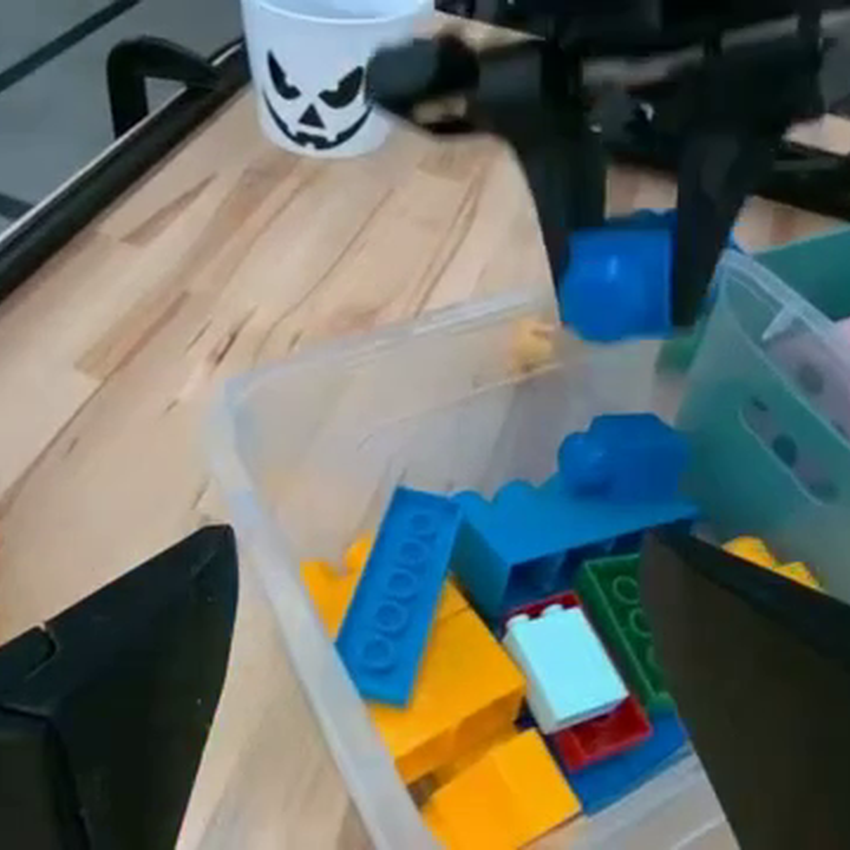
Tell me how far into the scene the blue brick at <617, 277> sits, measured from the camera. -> 23.2 cm.
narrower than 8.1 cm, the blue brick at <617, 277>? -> Yes.
